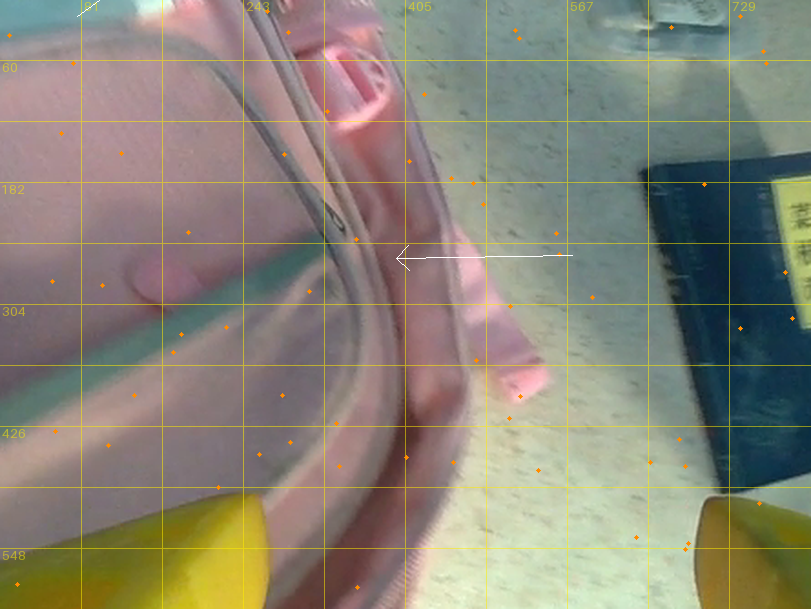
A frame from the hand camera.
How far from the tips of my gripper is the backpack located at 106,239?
approximately 16.3 cm
